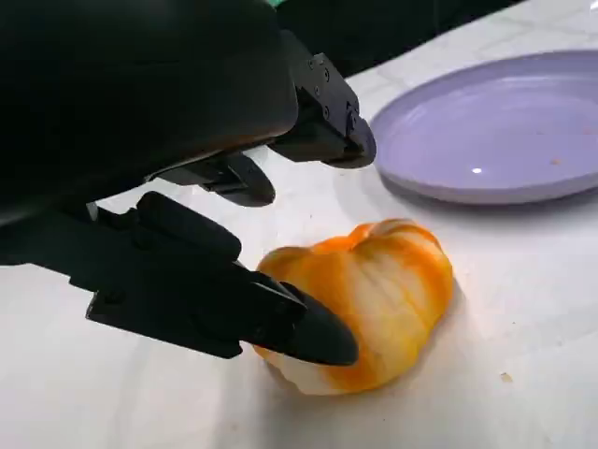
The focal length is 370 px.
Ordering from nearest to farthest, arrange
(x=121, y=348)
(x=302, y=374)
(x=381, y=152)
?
(x=302, y=374)
(x=121, y=348)
(x=381, y=152)

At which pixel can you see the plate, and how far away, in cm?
(504, 139), 27.8 cm

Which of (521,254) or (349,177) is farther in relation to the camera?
(349,177)

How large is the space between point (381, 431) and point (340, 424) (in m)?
0.02

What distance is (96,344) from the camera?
253mm

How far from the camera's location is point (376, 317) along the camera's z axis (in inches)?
5.71

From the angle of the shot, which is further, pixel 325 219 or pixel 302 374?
pixel 325 219

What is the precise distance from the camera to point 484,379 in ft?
0.50

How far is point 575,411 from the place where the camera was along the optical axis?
13.3cm

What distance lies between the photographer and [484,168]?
10.24 inches

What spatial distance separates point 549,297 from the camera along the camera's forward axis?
0.17 m

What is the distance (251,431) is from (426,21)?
867 millimetres

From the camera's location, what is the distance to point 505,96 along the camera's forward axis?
31.5cm

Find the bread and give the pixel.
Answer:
(384, 299)

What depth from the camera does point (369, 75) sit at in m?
0.52

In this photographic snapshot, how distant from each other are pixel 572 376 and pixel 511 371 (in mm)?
21

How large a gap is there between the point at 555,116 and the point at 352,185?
0.16 m

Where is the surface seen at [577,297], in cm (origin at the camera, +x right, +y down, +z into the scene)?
(12.4, 3.3, 16.5)

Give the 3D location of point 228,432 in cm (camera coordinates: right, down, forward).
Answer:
(-3.5, 9.7, 17.1)
